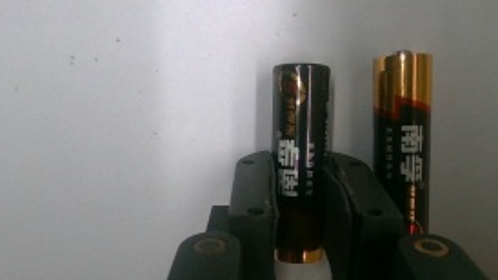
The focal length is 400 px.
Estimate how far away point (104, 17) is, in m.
0.10
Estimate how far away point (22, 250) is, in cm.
10.9
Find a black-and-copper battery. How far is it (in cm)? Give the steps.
Pixel: (300, 79)
Edge pixels: (301, 64), (301, 262)
Size in the image = 262 - 64 = 198 px
Real size ≈ 4.3 cm
Distance from the camera = focal length * real size / size in the image = 400 * 4.3 / 198 = 8.7 cm
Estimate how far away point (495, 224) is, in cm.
11.5
